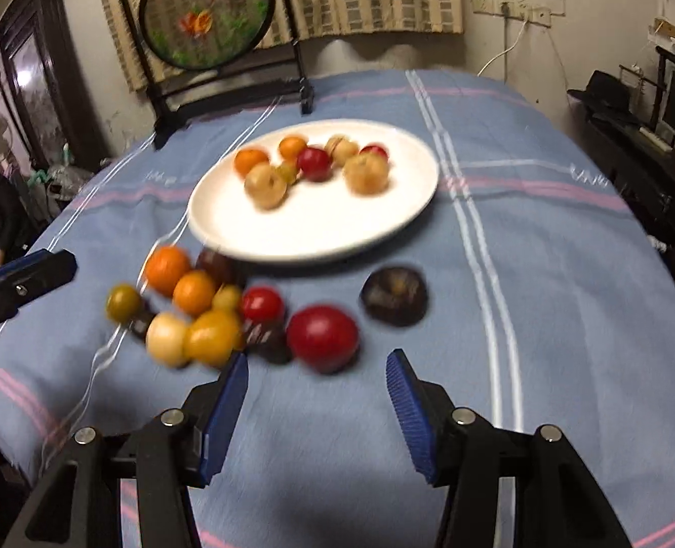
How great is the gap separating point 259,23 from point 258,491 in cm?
68.9

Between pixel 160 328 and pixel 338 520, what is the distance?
0.169m

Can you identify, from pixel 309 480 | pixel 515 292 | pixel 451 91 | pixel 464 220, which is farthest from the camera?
pixel 451 91

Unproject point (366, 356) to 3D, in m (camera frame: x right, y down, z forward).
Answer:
(0.019, 0.053, 0.194)

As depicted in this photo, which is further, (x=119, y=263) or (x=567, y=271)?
(x=119, y=263)

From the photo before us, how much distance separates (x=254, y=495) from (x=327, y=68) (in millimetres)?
1298

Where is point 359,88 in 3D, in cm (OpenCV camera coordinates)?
(5.1, -38.2, 56.1)

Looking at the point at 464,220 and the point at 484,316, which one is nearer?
the point at 484,316

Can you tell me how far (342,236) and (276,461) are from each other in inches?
7.32

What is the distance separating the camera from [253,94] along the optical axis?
55.5 cm

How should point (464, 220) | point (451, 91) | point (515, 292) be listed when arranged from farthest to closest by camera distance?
1. point (451, 91)
2. point (464, 220)
3. point (515, 292)

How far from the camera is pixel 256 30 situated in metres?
0.454

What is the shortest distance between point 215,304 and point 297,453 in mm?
119

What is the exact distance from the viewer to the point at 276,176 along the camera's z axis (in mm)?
310

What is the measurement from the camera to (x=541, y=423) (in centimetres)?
13.9

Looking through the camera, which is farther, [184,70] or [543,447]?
[184,70]

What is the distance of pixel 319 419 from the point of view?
0.169 meters

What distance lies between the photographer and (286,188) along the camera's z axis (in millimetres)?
331

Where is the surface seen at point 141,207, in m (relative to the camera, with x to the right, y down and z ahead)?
(-0.262, -0.091, 0.351)

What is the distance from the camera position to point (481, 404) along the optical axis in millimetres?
157

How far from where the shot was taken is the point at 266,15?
431 millimetres

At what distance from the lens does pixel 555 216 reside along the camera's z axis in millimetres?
243

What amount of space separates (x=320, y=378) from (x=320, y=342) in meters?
0.034
